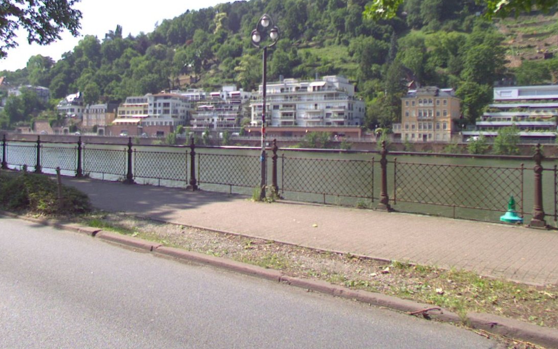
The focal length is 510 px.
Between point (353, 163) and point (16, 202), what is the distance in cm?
674

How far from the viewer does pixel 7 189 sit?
10.1 metres

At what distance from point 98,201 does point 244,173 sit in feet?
11.0

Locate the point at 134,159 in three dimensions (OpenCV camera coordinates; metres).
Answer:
(-4.07, -0.38, 14.02)

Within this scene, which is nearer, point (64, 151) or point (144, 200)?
point (144, 200)

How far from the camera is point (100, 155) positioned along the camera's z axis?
15.0 meters

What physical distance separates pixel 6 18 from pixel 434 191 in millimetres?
28540

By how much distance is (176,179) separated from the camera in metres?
13.1

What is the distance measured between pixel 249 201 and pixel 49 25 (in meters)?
18.6

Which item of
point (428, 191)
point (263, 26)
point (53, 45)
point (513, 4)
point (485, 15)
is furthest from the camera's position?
point (53, 45)

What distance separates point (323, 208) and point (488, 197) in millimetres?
2894

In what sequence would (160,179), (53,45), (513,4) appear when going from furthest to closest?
(53,45), (160,179), (513,4)

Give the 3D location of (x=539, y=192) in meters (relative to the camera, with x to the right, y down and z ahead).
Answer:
(4.00, 0.25, 8.65)

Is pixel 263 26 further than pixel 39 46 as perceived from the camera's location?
No

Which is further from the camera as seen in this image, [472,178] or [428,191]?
[428,191]

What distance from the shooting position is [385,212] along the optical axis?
32.3 feet

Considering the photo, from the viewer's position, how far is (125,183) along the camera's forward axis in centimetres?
1418

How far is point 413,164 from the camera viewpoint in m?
9.65

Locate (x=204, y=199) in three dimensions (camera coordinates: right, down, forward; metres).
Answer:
(-1.68, 0.54, 11.48)

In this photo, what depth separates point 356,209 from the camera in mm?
10284

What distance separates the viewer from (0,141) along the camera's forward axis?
18.3 meters

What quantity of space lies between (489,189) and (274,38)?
16.1 feet

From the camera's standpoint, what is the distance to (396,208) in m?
10.1
